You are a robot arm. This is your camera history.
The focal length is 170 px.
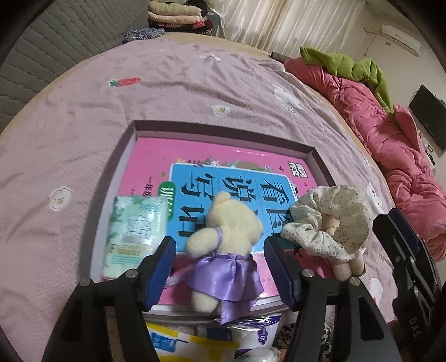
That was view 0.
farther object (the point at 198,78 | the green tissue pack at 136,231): the point at 198,78
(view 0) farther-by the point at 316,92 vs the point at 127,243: 22.8 inches
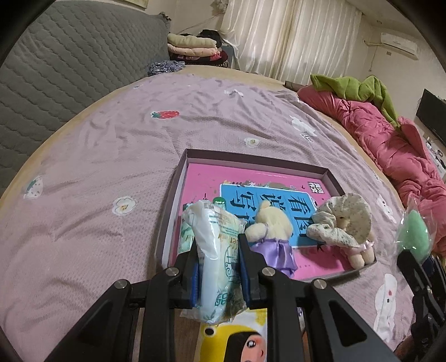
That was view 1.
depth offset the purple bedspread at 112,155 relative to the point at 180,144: -2.3 inches
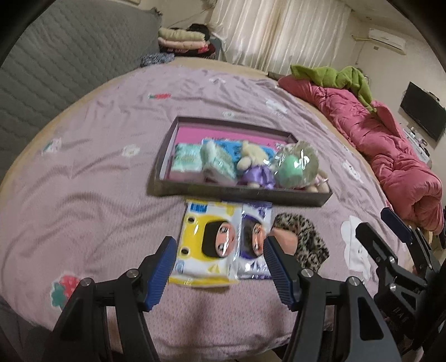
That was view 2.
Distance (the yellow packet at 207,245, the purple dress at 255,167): 5.7 inches
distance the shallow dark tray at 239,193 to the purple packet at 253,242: 2.8 inches
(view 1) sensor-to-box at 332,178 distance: 12.1 inches
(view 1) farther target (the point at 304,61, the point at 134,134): the point at 304,61
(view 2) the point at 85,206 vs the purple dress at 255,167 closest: the point at 85,206
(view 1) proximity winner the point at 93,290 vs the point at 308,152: the point at 93,290
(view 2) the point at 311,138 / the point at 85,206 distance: 24.0 inches
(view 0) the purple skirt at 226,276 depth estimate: 4.2 inches
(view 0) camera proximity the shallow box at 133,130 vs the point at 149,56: the shallow box at 133,130
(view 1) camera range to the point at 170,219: 8.1 inches
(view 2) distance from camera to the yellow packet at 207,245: 7.6 inches
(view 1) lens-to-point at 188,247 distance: 6.4 inches
